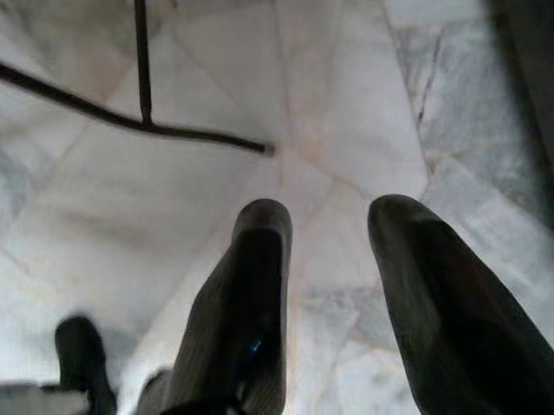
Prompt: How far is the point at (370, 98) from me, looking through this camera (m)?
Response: 0.726m

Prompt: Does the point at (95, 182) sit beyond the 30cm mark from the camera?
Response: Yes

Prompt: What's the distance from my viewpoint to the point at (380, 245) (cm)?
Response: 9.2cm

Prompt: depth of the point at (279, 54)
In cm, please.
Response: 74.0cm

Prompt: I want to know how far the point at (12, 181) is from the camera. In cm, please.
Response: 65.9cm

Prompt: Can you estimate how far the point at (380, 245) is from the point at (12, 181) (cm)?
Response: 77.4cm

